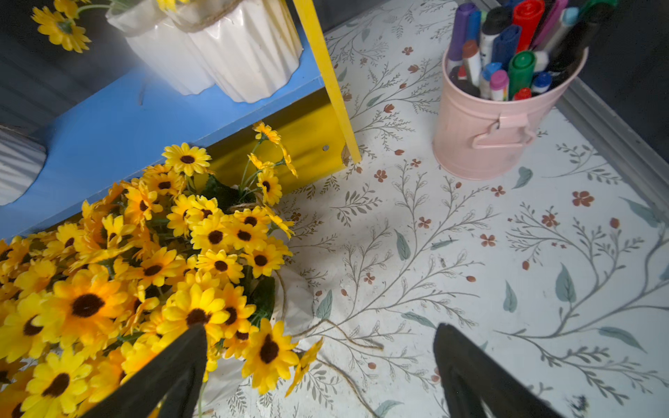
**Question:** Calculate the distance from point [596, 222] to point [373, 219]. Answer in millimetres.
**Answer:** Approximately 210 millimeters.

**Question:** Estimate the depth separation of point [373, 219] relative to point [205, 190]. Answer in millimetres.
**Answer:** Approximately 45 millimeters.

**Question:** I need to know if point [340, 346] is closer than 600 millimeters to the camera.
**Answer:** Yes.

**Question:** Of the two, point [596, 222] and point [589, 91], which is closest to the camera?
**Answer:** Point [596, 222].

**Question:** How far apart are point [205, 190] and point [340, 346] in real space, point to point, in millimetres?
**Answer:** Approximately 214 millimeters.

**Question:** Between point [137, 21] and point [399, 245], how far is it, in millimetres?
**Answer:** Approximately 334 millimeters.

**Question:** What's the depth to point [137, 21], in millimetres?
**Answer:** Approximately 215 millimeters.

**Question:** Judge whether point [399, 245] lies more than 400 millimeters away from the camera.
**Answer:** No.

